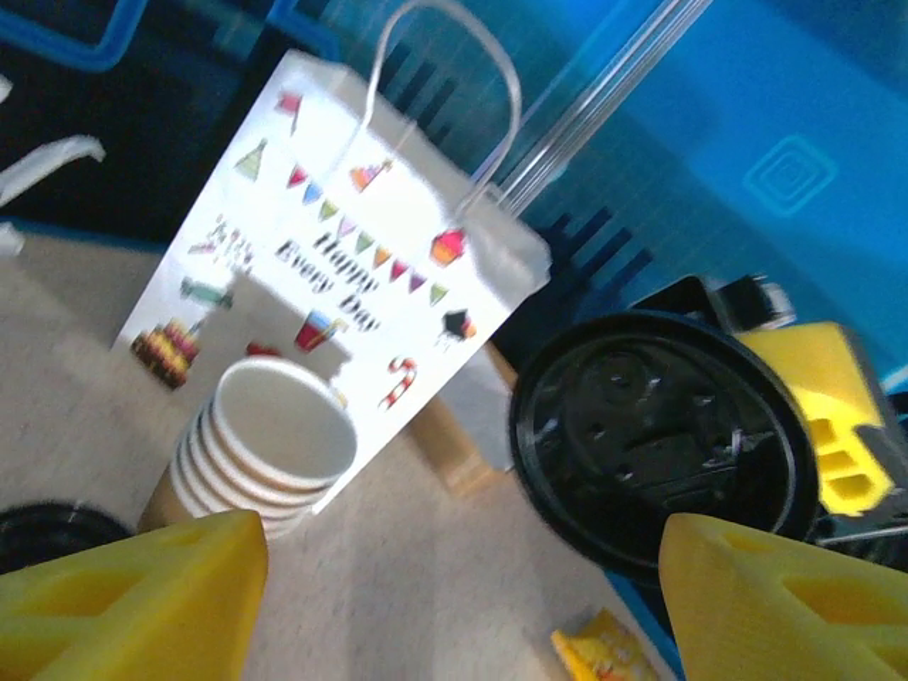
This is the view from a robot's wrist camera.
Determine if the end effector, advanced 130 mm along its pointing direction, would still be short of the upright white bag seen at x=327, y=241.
yes
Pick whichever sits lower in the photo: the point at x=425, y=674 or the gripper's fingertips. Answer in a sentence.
In the photo, the point at x=425, y=674 appears lower than the gripper's fingertips.
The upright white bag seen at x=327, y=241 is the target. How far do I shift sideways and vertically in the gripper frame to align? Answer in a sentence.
It's 91 mm to the left and 36 mm down in the gripper's frame.
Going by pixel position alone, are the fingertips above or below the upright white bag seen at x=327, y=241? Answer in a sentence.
In the photo, the fingertips are below the upright white bag seen at x=327, y=241.
